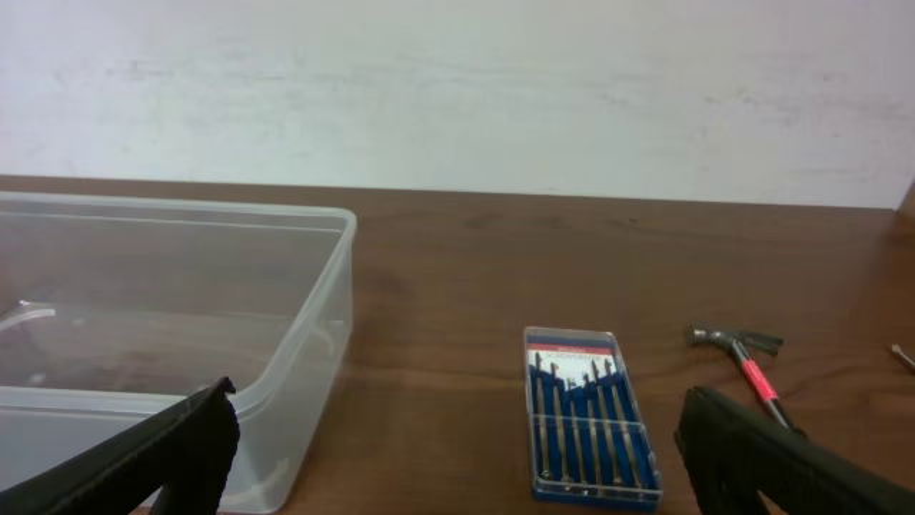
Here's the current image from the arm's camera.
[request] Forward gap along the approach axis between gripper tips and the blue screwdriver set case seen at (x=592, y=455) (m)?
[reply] 0.124m.
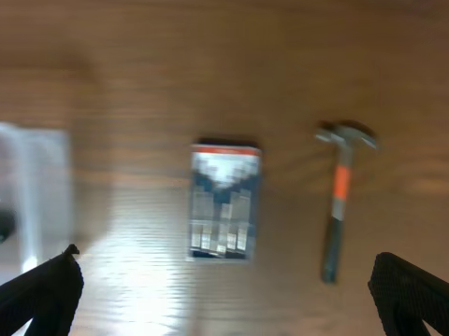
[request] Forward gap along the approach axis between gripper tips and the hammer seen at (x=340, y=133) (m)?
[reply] 0.242m.
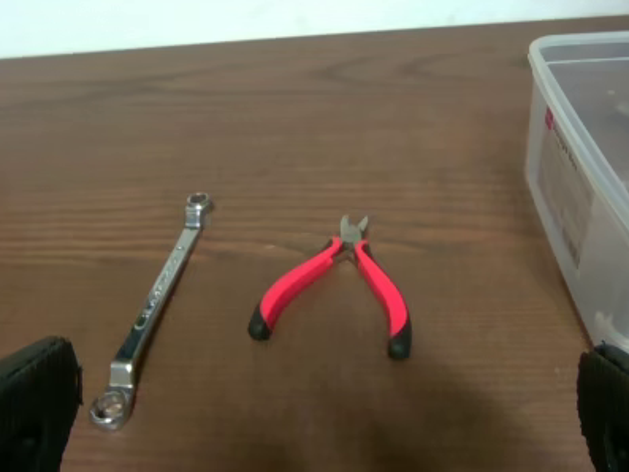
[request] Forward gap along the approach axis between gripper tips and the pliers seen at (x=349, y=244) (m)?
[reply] 0.205m.
